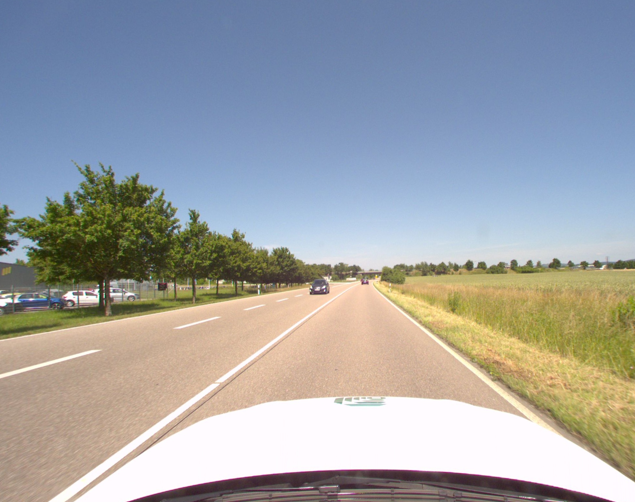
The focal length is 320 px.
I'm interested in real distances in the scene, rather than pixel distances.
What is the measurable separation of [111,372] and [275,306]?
40.5ft

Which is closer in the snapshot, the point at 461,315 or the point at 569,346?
the point at 569,346

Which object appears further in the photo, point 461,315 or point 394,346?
point 461,315

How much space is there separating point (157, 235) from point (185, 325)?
10.4 metres

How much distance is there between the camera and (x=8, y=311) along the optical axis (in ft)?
86.5

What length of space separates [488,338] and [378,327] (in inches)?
137

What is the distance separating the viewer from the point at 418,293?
74.7ft

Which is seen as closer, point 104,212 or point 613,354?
point 613,354

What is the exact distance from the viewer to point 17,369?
624 centimetres

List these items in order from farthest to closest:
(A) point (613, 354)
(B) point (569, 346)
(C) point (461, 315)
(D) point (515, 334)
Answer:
(C) point (461, 315)
(D) point (515, 334)
(B) point (569, 346)
(A) point (613, 354)

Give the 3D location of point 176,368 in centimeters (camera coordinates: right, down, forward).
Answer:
(-240, 203, 569)

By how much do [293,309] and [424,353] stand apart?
10525 millimetres

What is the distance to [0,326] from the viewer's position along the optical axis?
58.7 ft

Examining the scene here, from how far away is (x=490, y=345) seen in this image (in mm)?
5938

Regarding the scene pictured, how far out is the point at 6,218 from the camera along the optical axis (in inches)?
516

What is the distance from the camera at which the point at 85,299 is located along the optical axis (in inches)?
1352

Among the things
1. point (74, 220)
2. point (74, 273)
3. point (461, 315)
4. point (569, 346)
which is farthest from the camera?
point (74, 273)

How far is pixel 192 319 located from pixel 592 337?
1274cm

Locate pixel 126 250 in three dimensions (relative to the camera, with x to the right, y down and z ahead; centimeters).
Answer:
(-1034, 8, 1899)

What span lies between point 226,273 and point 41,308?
51.7ft

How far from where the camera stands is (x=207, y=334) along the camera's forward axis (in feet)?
30.2

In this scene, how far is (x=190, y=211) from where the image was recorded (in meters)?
30.1

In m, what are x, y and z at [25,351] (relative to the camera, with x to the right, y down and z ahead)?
(-6.46, 2.26, 7.80)
